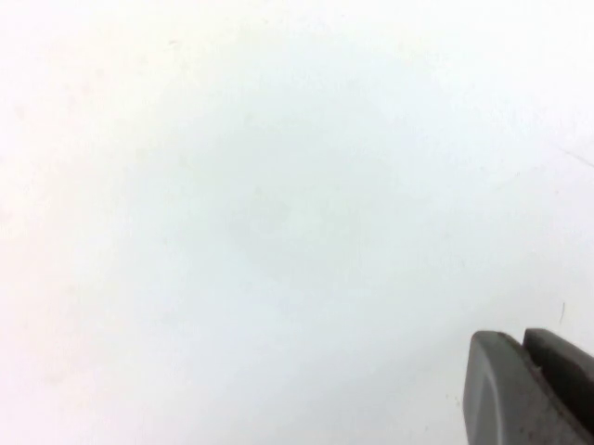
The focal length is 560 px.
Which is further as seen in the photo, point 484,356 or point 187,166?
point 187,166

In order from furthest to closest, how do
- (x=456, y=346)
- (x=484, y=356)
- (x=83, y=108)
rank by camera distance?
(x=456, y=346), (x=83, y=108), (x=484, y=356)

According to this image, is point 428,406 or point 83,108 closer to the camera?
point 83,108

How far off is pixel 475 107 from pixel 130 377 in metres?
0.402

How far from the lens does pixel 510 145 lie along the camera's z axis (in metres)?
0.546

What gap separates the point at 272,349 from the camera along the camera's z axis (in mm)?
531

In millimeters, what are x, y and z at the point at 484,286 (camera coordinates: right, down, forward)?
(187, 59, 575)

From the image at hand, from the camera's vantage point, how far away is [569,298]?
60.7cm

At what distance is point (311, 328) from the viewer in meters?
0.536

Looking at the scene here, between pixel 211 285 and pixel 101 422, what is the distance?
15.7cm

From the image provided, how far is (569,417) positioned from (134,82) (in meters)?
0.469

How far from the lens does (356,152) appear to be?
515mm

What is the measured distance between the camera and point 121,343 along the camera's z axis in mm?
494

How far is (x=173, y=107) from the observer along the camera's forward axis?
494 mm

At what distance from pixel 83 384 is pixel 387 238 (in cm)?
30.0

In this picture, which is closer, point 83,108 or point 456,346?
point 83,108

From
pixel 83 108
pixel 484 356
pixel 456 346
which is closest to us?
pixel 484 356

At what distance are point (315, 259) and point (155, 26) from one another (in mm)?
246

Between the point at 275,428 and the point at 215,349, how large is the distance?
0.366 feet

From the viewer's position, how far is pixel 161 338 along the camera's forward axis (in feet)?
1.643

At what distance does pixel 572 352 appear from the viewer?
0.339ft

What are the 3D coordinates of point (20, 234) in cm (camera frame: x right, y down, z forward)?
(-23.0, 0.5, 47.2)

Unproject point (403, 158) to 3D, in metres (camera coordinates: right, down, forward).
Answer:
(0.096, -0.064, 0.523)
